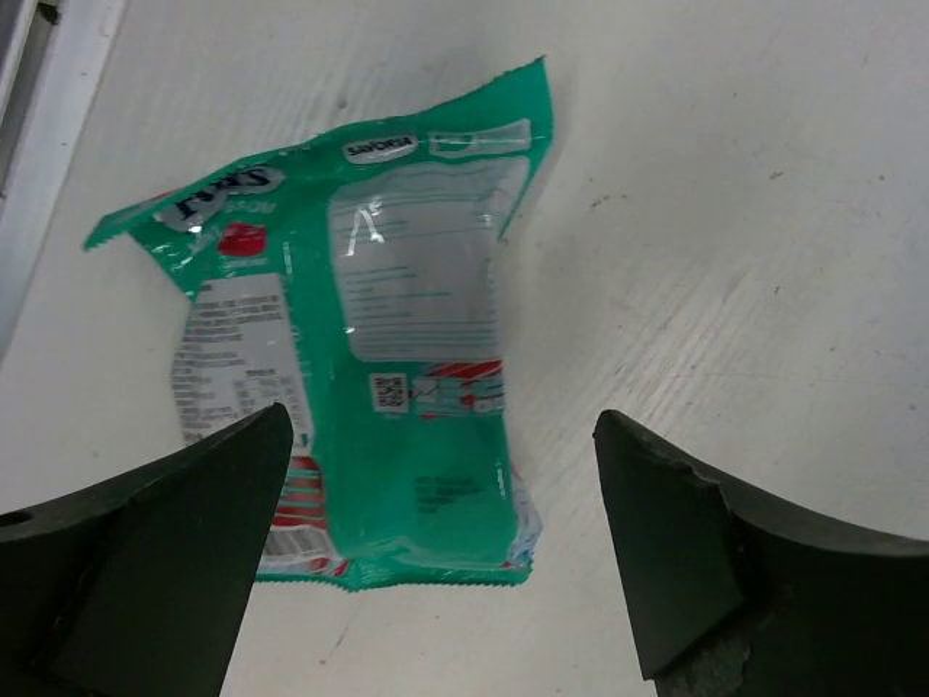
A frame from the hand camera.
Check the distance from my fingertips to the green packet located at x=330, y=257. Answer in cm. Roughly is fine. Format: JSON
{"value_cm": 6}
